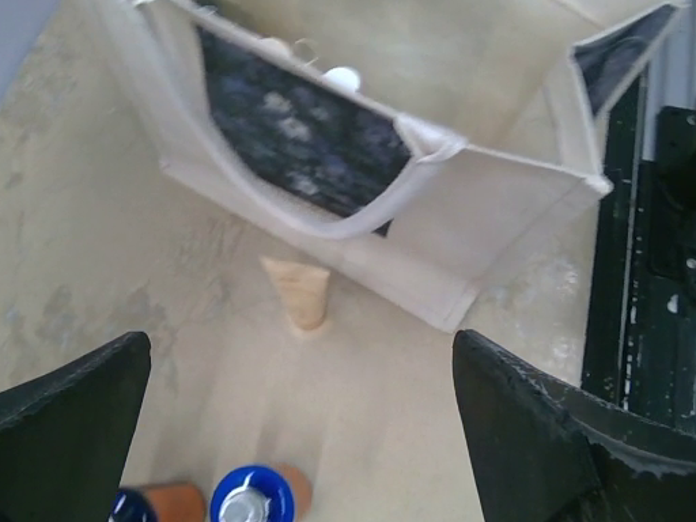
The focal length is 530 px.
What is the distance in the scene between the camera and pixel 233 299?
52.9 centimetres

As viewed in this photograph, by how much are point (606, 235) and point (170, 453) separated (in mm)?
481

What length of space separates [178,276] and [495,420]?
47.3 cm

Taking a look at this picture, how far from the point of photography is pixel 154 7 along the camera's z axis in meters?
0.295

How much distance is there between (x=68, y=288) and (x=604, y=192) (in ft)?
1.651

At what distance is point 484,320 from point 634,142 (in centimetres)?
27.6

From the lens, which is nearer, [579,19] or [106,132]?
[579,19]

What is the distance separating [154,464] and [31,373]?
15.7 cm

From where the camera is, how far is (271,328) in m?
0.519

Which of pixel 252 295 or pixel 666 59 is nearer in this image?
pixel 252 295

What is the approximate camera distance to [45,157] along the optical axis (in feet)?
1.942

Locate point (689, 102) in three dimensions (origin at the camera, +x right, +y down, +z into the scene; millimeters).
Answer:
(385, -179, 602)

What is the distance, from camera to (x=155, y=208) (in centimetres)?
56.6

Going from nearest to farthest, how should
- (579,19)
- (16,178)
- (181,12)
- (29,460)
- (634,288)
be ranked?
(29,460), (181,12), (579,19), (634,288), (16,178)

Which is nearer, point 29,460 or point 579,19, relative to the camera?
point 29,460

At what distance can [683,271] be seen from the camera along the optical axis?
52.4 cm

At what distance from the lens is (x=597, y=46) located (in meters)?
0.292

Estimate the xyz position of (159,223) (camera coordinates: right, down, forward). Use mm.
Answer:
(-203, -40, 560)

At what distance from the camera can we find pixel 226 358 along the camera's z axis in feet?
1.671

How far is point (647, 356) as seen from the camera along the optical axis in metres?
0.503

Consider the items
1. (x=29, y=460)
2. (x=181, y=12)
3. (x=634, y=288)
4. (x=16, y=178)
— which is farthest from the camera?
(x=16, y=178)

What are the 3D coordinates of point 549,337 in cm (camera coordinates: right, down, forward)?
(19.3, 7.4, 51.3)

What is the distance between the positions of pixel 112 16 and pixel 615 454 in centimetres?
38.4
